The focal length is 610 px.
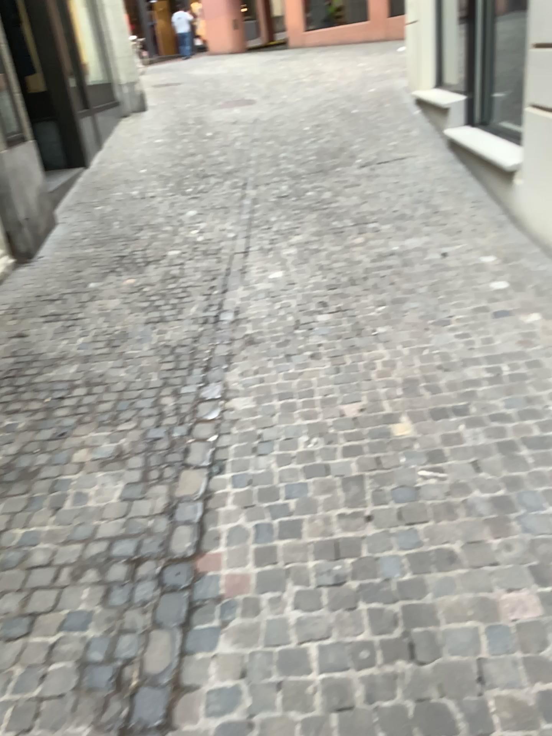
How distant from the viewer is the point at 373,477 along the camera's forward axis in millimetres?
2371

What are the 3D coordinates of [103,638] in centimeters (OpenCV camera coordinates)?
(-53, 86, 188)

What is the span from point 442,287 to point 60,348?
8.21 ft

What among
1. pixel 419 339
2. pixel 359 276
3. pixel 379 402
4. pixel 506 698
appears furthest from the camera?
pixel 359 276

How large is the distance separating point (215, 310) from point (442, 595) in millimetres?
2675

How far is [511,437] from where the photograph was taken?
2432mm

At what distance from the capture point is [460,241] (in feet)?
15.5

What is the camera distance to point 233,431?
2811 millimetres

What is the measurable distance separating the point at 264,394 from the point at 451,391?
2.99 ft

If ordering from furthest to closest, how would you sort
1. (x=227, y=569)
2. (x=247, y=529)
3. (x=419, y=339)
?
(x=419, y=339) > (x=247, y=529) > (x=227, y=569)

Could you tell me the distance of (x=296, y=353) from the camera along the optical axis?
3.40 m

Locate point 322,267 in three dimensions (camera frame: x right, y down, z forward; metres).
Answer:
(0.36, -0.70, 4.56)

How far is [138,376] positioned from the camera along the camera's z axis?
3.43 m

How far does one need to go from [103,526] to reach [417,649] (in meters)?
1.26

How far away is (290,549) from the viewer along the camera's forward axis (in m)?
2.10

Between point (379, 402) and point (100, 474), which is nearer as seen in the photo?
point (100, 474)

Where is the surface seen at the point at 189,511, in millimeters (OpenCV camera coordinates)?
(-330, 589, 2348)

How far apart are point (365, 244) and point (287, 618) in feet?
11.8

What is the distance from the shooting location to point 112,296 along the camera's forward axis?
4.61 m

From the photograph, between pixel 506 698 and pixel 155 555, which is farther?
pixel 155 555

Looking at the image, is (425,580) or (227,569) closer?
(425,580)

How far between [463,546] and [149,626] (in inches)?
40.9

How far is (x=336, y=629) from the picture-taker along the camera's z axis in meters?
1.78
